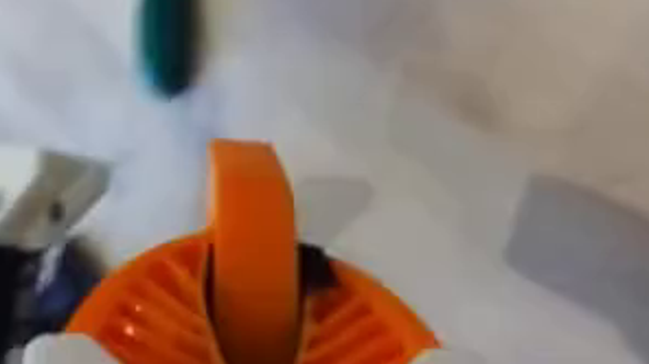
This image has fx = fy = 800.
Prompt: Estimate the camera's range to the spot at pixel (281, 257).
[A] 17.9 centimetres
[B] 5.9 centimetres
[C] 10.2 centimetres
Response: [A]

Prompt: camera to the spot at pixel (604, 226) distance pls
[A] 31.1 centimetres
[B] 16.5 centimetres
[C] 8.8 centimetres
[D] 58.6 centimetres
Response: [A]

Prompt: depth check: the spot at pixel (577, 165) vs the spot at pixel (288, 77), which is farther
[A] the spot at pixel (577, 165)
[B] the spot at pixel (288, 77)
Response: [B]

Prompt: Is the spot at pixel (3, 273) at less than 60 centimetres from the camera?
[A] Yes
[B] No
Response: [A]

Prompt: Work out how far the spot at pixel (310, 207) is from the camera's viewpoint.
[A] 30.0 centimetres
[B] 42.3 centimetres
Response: [B]

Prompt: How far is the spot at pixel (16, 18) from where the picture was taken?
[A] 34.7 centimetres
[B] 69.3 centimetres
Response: [B]

